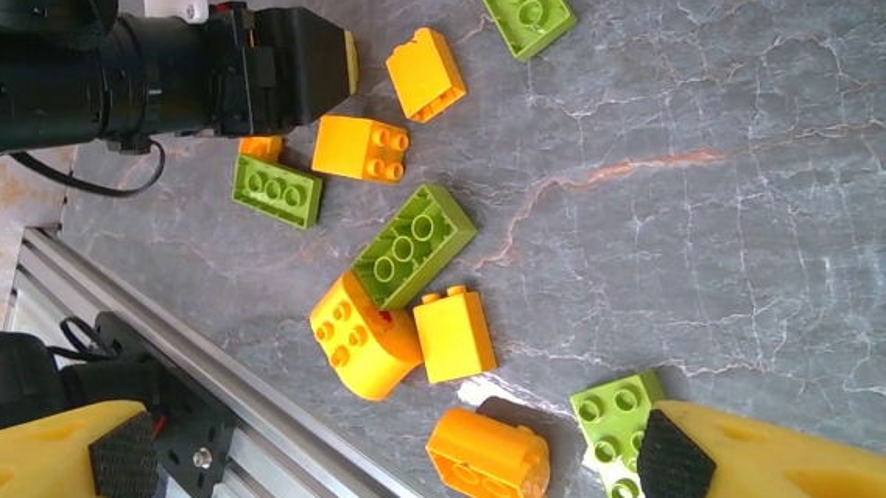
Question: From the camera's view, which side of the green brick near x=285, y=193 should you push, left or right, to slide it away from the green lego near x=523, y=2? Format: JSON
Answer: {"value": "right"}

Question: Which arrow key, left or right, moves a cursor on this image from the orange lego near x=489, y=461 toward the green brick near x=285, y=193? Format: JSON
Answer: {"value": "left"}

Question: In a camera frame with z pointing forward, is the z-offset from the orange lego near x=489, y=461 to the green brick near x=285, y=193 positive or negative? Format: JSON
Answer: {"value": "positive"}

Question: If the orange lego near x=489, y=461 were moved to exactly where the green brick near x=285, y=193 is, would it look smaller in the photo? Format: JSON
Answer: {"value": "yes"}

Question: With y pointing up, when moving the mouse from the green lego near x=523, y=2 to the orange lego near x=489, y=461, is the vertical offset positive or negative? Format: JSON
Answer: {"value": "negative"}

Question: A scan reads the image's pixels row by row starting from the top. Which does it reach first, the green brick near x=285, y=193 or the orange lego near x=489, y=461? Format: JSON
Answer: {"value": "the green brick"}

